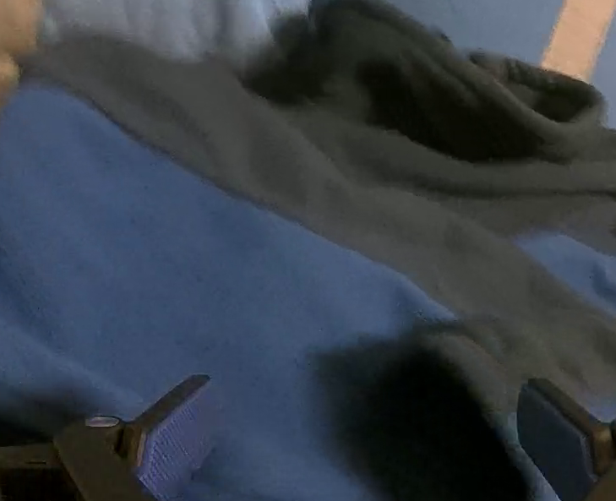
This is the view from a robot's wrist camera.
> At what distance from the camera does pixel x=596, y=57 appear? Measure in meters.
Estimated at 0.42 meters.
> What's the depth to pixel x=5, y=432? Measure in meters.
I'd estimate 0.18 meters.
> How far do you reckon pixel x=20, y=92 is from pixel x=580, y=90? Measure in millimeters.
Approximately 347 millimeters.
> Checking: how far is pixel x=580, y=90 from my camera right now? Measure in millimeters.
Roughly 396 millimeters.
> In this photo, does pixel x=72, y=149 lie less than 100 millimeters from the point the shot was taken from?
no
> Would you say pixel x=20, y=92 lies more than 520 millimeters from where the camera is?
no
